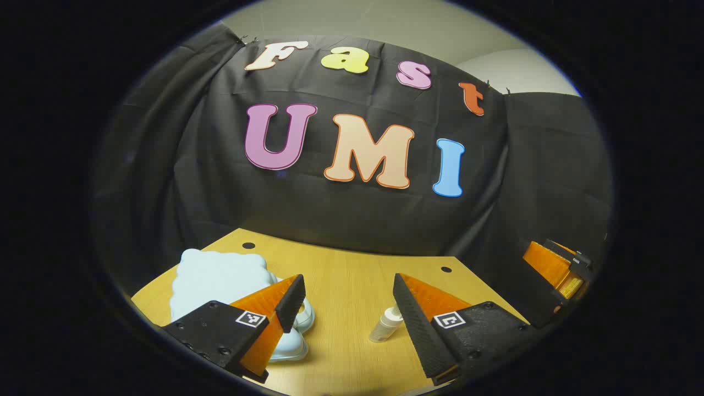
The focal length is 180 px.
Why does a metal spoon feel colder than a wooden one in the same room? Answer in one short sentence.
Metal conducts heat away from your hand faster than wood does.
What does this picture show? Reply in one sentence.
A fisheye view shows black and orange gripper fingers over a wooden table with a light blue object and a small white bottle, in front of a black cloth with colourful letters on it.
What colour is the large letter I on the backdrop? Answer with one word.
Blue
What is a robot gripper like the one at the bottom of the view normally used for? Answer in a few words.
Grasping and moving objects
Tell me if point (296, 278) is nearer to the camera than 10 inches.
yes
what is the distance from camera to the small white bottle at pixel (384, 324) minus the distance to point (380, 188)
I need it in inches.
-16.1
